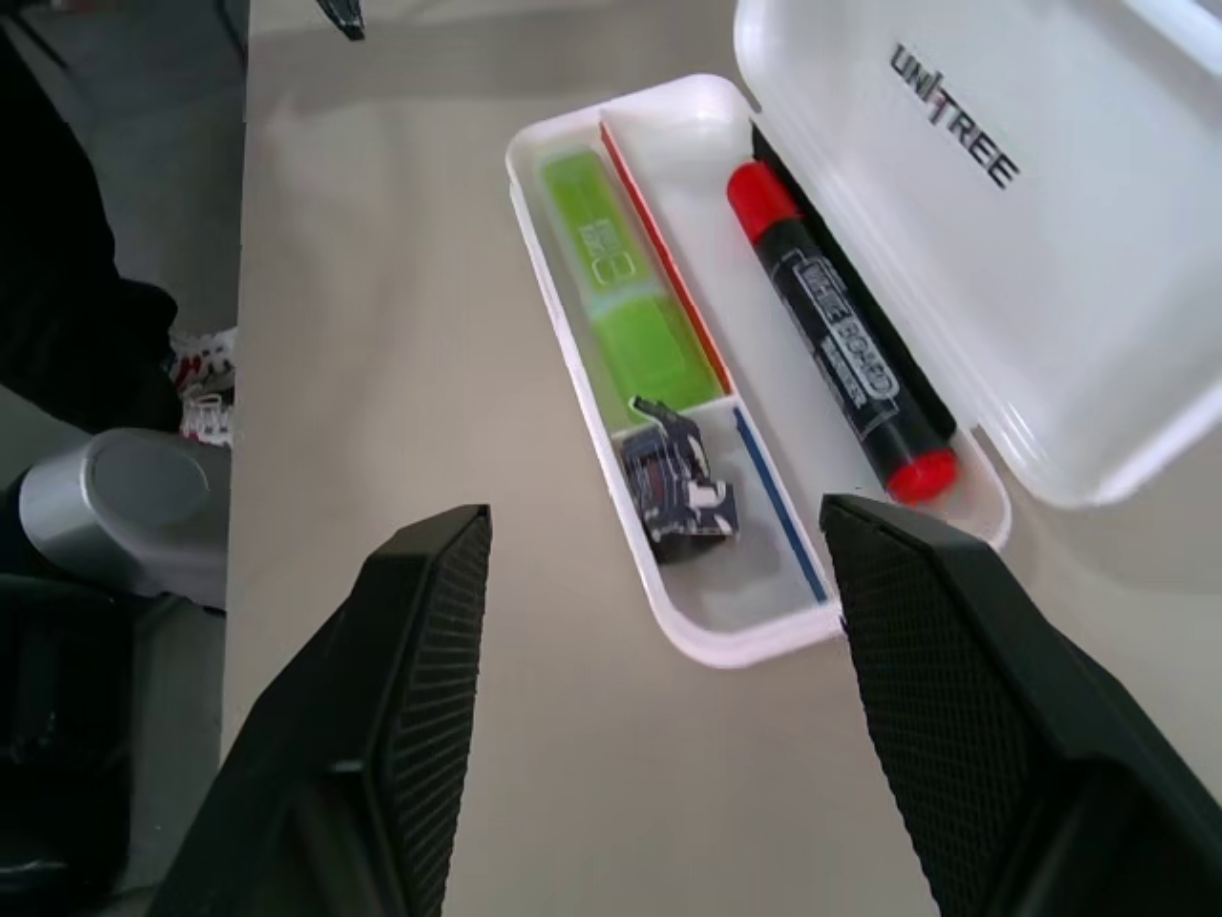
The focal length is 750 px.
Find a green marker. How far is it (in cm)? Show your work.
Position in the image: (655, 358)
Edge pixels: (582, 299), (655, 270)
Size in the image = √((655 − 582)² + (299 − 270)²) = 79 px
Real size ≈ 2.3 cm
Depth = focal length × real size / size in the image = 750 × 2.3 / 79 = 21.8 cm
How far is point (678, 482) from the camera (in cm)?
18.0
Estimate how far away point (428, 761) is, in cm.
6.8
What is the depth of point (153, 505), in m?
0.355
